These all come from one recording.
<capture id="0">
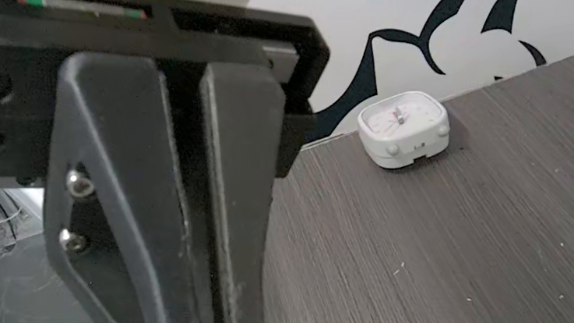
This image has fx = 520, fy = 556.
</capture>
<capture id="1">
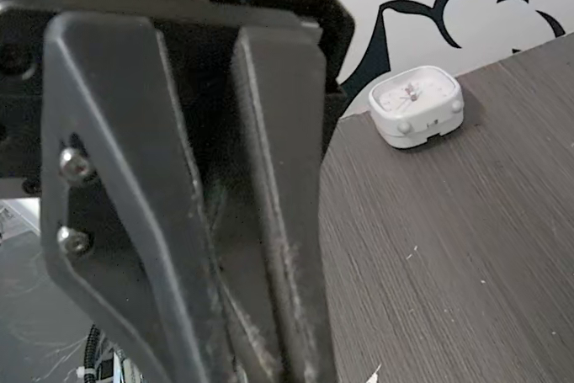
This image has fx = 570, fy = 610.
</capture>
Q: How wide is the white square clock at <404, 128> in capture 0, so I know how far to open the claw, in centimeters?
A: Around 10 centimetres
